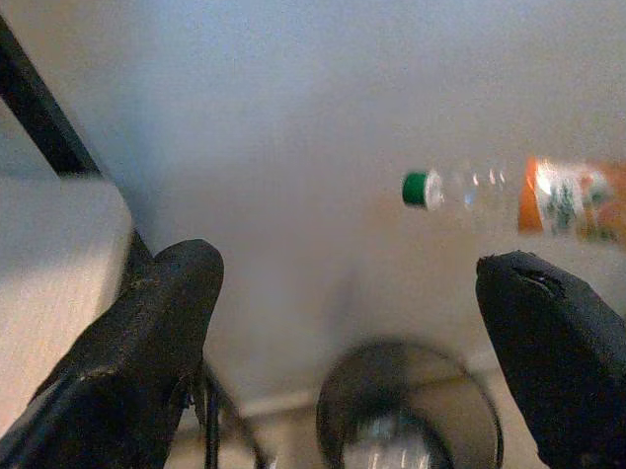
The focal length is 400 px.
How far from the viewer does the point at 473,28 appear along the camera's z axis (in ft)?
1.006

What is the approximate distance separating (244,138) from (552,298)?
0.307m

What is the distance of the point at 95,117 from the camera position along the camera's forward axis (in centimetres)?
31.0

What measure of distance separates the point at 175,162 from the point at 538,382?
33.2 cm

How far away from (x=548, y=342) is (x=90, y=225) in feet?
0.809

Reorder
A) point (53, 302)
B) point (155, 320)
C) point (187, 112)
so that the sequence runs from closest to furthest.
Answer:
point (155, 320) < point (53, 302) < point (187, 112)

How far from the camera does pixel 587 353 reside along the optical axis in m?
0.063

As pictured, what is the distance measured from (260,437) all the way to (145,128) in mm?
645

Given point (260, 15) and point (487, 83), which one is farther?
point (487, 83)

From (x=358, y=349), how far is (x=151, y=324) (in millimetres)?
601

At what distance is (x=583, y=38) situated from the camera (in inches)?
12.69

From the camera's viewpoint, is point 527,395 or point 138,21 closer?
point 527,395

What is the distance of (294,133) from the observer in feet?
1.146

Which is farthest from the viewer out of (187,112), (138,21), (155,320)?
(187,112)

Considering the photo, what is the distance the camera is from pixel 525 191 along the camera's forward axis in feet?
0.881

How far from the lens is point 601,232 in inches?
9.81

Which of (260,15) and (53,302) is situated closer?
(53,302)

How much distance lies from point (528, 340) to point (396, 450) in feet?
2.444

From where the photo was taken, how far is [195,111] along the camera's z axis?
321mm

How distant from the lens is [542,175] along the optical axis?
263mm

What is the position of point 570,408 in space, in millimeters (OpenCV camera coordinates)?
(43, 29, 67)

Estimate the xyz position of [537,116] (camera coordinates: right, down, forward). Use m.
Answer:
(0.207, -0.109, 0.366)

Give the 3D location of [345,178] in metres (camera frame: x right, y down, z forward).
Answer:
(0.031, -0.055, 0.391)
